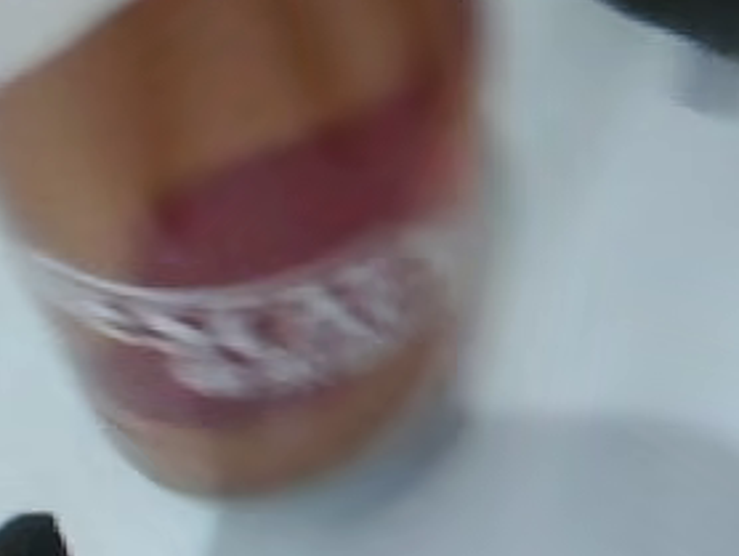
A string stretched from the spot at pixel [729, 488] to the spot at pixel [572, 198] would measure 5.3 cm.
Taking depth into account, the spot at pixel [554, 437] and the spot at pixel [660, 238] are 3.8 cm apart.
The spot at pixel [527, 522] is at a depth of 16.1 cm.
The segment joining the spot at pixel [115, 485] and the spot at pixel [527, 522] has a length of 5.8 cm.
